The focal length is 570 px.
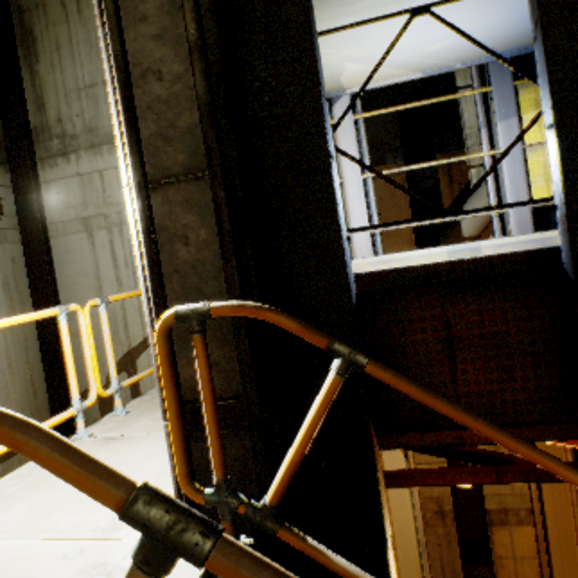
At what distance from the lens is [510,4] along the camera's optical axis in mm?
4813

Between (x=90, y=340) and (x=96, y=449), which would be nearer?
(x=96, y=449)

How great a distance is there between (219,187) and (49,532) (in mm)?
2466

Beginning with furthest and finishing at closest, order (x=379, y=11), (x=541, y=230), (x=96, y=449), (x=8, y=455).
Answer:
(x=8, y=455) > (x=541, y=230) > (x=96, y=449) > (x=379, y=11)

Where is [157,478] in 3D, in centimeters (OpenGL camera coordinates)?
(-101, -143, -435)

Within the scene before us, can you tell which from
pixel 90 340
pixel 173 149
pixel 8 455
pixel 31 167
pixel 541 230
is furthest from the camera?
pixel 31 167

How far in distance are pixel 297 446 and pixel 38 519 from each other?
2128 millimetres

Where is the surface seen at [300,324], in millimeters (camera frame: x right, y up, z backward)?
(50, -172, -2903)

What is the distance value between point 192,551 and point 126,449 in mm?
4236

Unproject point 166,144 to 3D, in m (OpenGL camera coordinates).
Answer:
(-0.75, 0.88, -3.42)

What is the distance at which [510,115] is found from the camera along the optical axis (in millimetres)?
6370

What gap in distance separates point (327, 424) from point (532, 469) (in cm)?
152

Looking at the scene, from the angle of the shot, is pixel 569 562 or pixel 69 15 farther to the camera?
pixel 69 15

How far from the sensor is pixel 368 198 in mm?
6942

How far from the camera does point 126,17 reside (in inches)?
134

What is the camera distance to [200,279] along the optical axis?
3.46m

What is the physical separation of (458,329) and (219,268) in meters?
1.61

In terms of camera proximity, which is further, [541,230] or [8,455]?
[8,455]

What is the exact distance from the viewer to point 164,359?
10.1ft

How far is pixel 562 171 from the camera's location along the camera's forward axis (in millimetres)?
3254

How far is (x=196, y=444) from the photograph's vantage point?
3.58m

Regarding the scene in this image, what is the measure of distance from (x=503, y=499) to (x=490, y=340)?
7.12m

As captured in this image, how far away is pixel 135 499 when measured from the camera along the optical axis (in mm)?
1249
